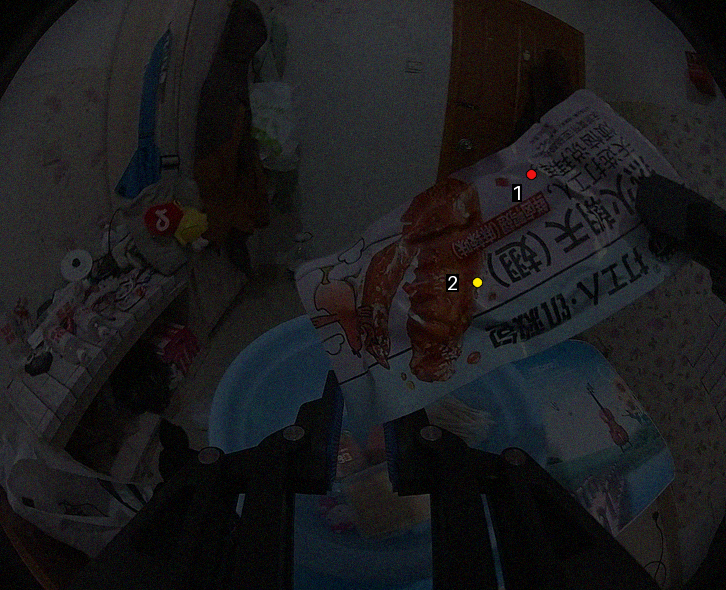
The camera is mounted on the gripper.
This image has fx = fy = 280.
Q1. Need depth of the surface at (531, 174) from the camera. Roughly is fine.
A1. 3in.

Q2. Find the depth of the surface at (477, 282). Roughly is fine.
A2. 3in.

